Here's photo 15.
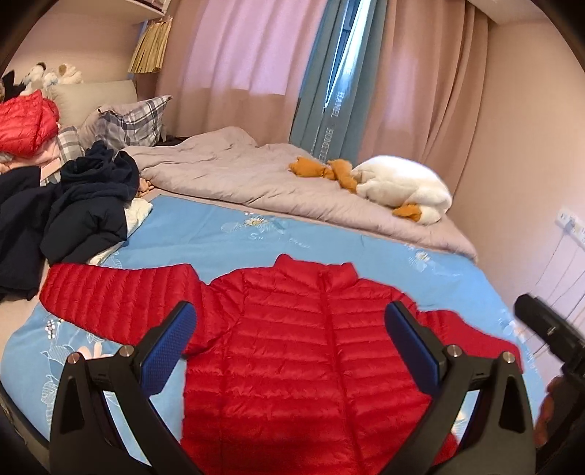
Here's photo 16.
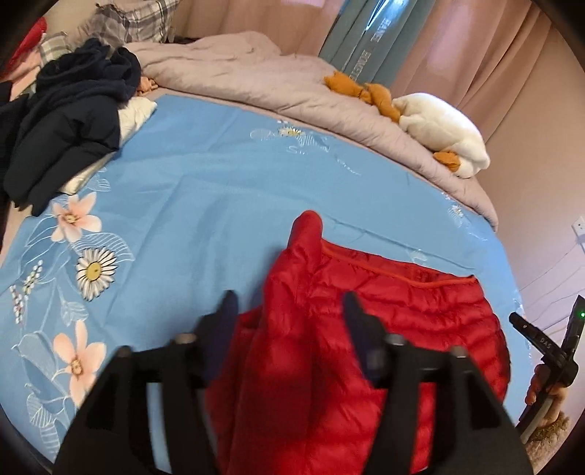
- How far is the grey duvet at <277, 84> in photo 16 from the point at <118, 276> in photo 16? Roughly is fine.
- about 60 cm
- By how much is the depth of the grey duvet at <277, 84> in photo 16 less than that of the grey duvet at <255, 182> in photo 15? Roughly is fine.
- 25 cm
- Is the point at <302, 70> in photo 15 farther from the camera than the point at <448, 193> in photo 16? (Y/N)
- Y
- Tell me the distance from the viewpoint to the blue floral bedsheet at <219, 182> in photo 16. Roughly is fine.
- about 32 cm
